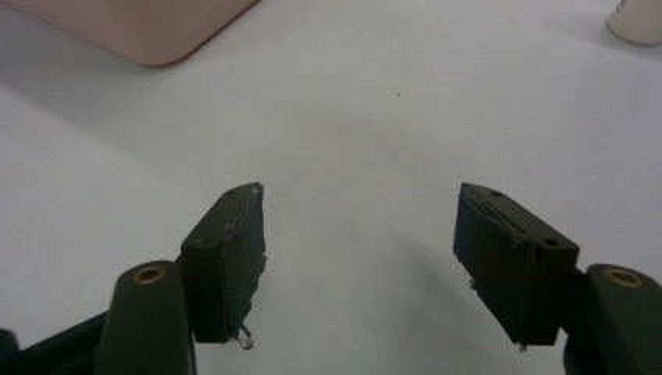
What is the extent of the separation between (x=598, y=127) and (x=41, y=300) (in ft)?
0.772

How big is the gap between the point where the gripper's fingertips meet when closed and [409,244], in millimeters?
28

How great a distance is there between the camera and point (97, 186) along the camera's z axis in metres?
0.142

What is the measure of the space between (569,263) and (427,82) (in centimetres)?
12.5

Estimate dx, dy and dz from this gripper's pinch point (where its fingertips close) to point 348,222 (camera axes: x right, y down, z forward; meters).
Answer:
(-0.002, 0.007, 0.018)

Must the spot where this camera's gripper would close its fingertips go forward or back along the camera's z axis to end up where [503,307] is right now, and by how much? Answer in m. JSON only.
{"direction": "back", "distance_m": 0.036}

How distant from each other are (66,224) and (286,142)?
3.67 inches

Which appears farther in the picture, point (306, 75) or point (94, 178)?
point (306, 75)

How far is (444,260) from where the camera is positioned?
0.400 ft

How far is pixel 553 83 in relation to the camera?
168mm

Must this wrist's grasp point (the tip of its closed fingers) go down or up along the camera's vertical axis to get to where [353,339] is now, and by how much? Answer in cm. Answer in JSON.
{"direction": "down", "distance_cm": 4.2}

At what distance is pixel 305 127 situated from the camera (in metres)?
0.156

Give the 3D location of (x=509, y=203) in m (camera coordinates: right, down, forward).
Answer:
(0.044, 0.004, 0.084)

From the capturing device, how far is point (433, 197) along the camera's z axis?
5.34 inches

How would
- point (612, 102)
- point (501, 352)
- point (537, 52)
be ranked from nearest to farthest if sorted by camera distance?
point (501, 352) → point (612, 102) → point (537, 52)

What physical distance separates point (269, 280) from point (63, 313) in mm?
71

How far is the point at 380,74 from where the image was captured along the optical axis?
174 mm

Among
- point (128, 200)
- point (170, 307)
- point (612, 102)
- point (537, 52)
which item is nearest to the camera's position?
point (170, 307)

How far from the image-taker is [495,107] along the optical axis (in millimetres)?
161

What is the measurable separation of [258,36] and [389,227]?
0.134 meters

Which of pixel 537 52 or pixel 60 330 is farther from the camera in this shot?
pixel 537 52

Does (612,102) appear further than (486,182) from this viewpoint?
Yes

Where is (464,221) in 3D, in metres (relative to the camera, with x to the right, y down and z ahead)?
(0.036, 0.009, 0.091)

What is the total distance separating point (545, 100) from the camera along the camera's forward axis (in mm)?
163

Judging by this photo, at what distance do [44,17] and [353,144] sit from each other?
19.4 cm

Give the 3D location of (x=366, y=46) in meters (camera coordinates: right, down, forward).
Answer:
(0.020, -0.077, 0.186)

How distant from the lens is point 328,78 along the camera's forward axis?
6.81 inches
